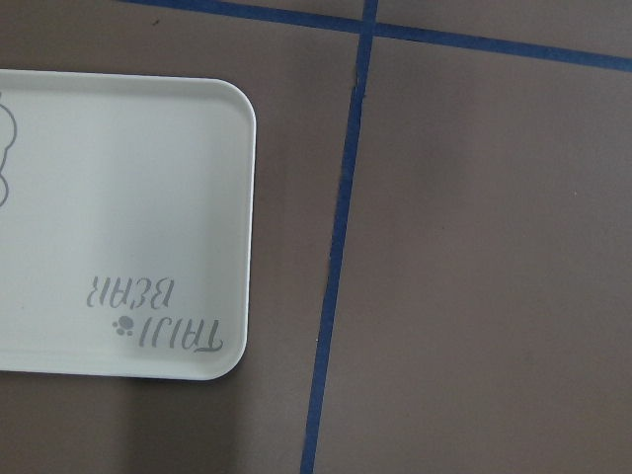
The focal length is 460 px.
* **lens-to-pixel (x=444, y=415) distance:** 35.9 cm
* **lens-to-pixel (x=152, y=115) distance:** 34.7 cm
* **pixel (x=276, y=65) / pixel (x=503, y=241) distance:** 22.2 cm
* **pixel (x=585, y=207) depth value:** 35.6 cm
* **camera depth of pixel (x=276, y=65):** 34.8 cm
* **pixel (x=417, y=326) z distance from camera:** 35.7 cm
